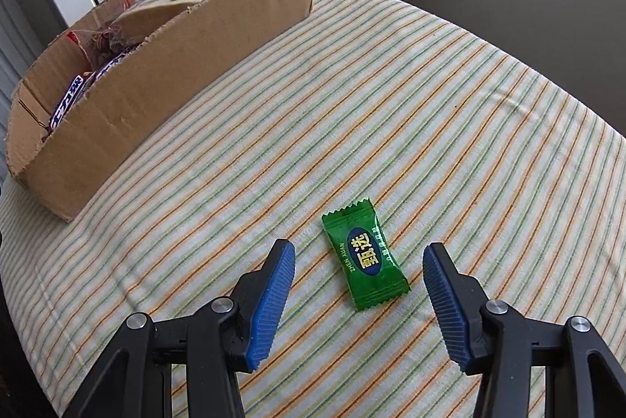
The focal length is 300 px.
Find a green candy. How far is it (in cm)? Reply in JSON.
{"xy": [374, 275], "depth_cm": 11.6}
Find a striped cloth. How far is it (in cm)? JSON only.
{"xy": [380, 101], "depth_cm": 16.8}
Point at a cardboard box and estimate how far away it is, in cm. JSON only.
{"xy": [258, 4], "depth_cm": 16.8}
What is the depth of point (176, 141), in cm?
15.8
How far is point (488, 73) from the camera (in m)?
0.179
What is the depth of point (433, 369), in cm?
10.0
